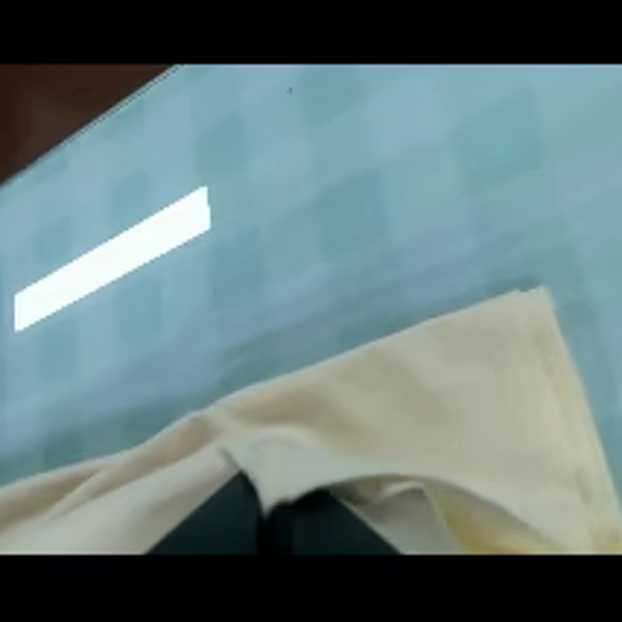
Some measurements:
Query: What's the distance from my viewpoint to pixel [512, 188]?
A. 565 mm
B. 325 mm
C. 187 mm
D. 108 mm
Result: B. 325 mm
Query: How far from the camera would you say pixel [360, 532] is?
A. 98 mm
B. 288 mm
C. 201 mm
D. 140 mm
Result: D. 140 mm
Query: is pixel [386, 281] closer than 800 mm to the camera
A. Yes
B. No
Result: A. Yes
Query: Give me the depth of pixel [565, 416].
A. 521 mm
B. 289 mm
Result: B. 289 mm
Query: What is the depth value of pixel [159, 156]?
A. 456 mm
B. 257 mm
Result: A. 456 mm
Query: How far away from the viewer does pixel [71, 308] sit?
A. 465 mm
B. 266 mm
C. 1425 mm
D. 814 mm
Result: A. 465 mm
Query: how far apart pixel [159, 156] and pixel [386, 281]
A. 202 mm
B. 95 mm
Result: A. 202 mm
